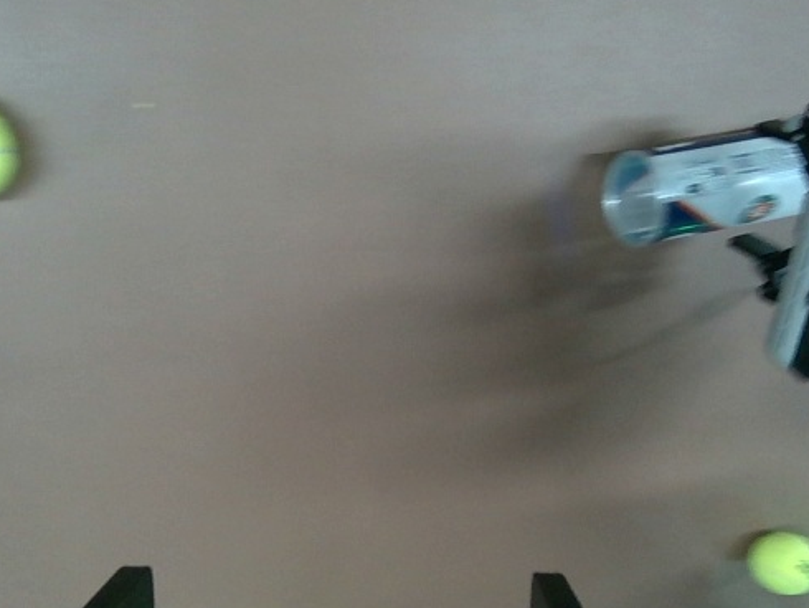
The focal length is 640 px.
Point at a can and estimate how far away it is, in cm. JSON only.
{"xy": [738, 177], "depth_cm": 46.7}
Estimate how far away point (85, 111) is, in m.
0.436
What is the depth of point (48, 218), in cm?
45.4
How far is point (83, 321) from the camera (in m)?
0.484
